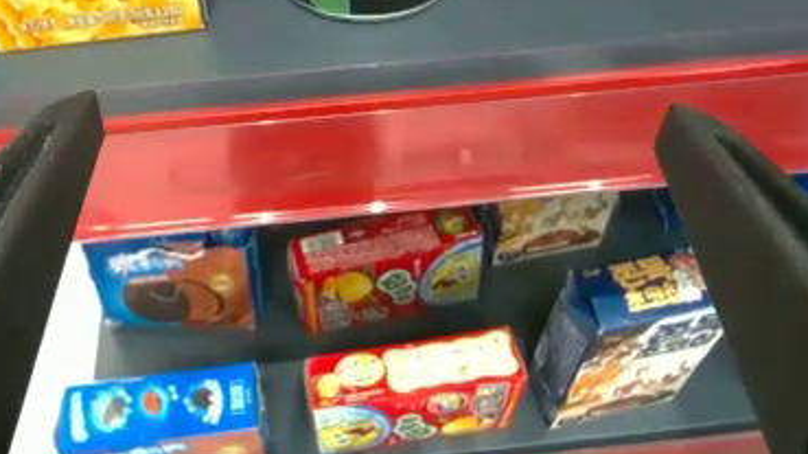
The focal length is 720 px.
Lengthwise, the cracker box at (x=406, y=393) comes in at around 14.1 cm.
